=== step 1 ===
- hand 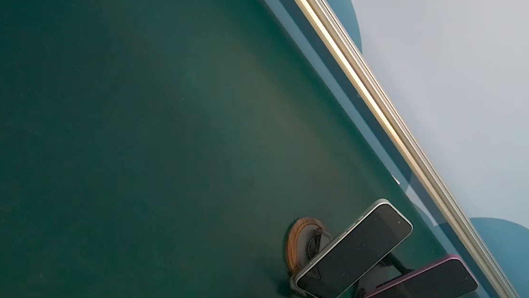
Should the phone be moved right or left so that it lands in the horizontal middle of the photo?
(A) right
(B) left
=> B
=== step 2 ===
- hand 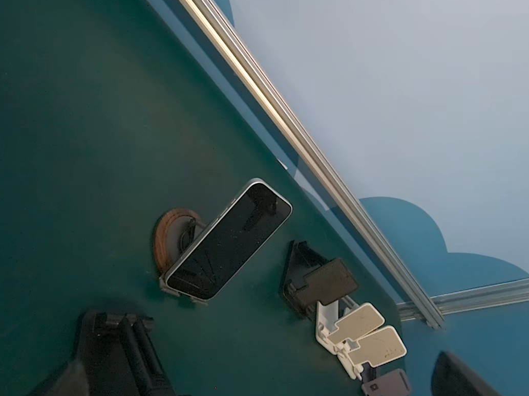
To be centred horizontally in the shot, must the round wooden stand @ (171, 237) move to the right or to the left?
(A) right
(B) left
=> A
